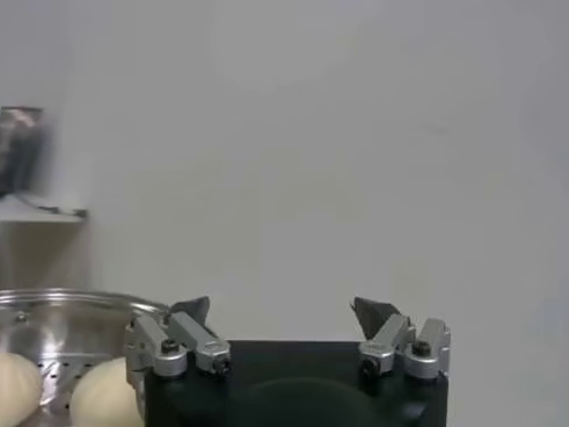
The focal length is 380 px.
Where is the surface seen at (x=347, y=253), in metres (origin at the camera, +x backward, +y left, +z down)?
(-0.478, -0.077, 0.050)

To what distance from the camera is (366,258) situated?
462 millimetres

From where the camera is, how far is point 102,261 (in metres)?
0.870

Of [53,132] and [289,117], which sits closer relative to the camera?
[289,117]

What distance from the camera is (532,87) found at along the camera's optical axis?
15.10 inches

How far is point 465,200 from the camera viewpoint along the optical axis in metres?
0.410

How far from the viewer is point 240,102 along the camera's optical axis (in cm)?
61.6

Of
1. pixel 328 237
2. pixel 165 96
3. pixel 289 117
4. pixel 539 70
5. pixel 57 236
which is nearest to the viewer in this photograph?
pixel 539 70

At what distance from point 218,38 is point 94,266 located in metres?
0.598

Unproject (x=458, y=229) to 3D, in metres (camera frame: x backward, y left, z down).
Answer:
(-0.412, -0.184, 0.017)

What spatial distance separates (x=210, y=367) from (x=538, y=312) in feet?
1.185

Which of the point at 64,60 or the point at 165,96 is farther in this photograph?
the point at 64,60

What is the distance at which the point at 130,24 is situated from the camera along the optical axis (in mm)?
849

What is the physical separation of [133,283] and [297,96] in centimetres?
52.3

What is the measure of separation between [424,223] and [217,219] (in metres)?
0.338

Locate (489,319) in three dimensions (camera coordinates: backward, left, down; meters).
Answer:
(-0.392, -0.207, 0.107)

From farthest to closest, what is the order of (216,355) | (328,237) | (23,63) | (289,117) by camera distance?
(23,63) > (289,117) > (328,237) > (216,355)

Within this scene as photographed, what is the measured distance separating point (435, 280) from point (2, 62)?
1.441 meters

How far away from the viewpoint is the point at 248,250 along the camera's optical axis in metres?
0.586

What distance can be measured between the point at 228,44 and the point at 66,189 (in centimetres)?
64.2

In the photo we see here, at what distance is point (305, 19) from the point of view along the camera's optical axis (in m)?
0.545

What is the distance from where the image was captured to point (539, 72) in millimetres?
383

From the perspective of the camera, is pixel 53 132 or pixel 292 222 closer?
pixel 292 222
